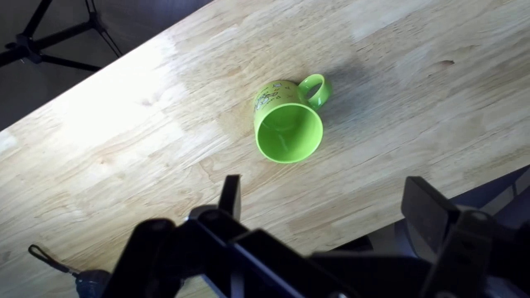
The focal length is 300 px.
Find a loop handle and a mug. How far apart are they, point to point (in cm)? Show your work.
Loop handle: at (326, 88), depth ≈ 37.6 cm
Mug: at (285, 119), depth ≈ 46.5 cm
Offset across the image ≈ 5.4 cm
Depth offset = 46.5 - 37.6 = 8.9 cm
Distance = sqrt(offset across the image^2 + depth offset^2) = sqrt(5.4^2 + 8.9^2) = 10.4 cm
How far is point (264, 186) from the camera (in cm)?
53.8
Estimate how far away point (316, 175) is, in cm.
53.6
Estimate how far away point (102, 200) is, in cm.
52.0
